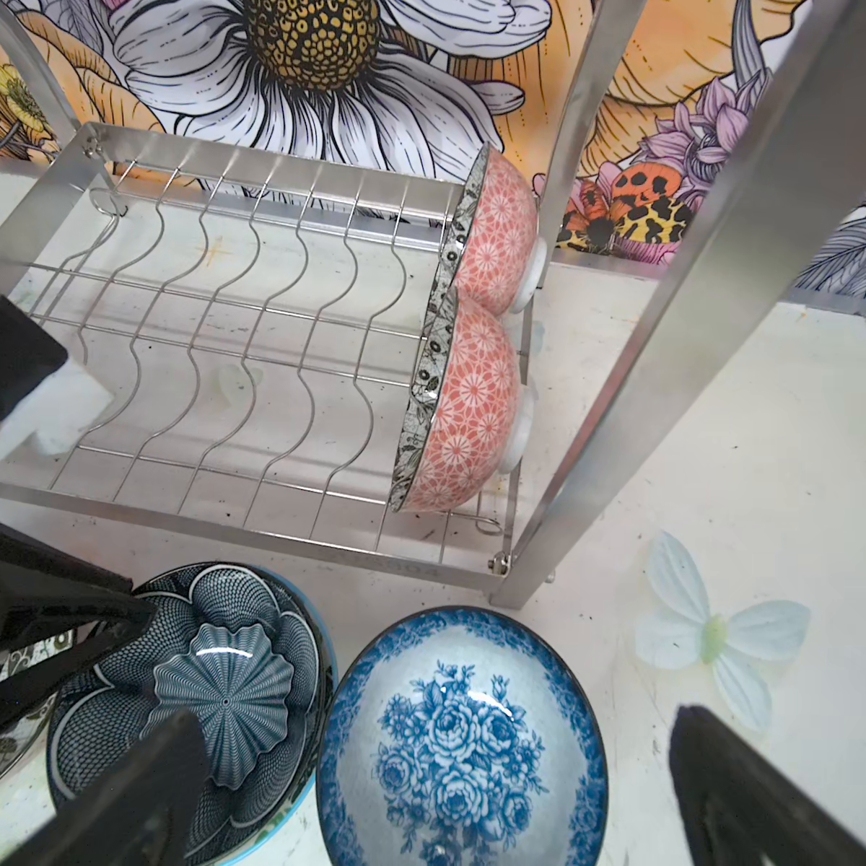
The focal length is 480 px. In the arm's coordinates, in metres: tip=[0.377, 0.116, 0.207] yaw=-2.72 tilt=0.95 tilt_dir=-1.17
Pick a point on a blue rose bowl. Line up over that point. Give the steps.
Blue rose bowl: at (457, 748)
Spot straight below the gripper: (420, 734)
Offset right in the picture ~ 0.019 m
Offset up in the picture ~ -0.005 m
Picture right, in the arm's axes = (cos(yaw), sin(yaw)) = (cos(-2.72), sin(-2.72)) = (-0.912, -0.409)
Picture up, in the arm's axes = (-sin(yaw), cos(yaw)) = (0.409, -0.912)
Move = offset right * picture right + offset up * picture up = 0.019 * (-0.912, -0.409) + (-0.005) * (0.409, -0.912) = (-0.019, -0.003) m
Target = tip + move = (0.377, 0.116) + (-0.019, -0.003) = (0.358, 0.113) m
Distance to move = sqrt((-0.019)**2 + (-0.003)**2) = 0.019 m
Lined up already (within 0.02 m)? 0.019 < 0.02, so yes
